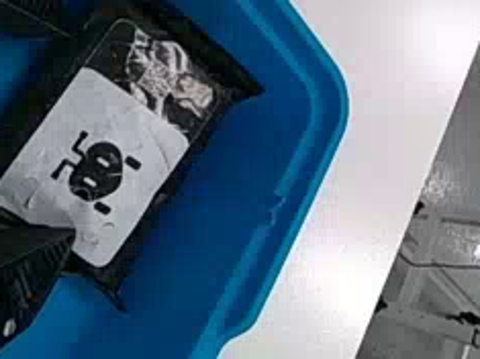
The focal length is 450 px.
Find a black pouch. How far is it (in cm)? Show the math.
Position in the image: (80, 166)
Endpoints: (10, 104), (163, 203)
Span in pixels = sqrt((163 - 10)**2 + (203 - 104)**2) = 182 px
True span ~ 7.7 cm
Distance from the camera = focal length * true span / span in pixels = 450 * 7.7 / 182 = 19.0 cm
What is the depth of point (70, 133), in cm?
17.6
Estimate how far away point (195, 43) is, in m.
0.202
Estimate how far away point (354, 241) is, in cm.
32.7
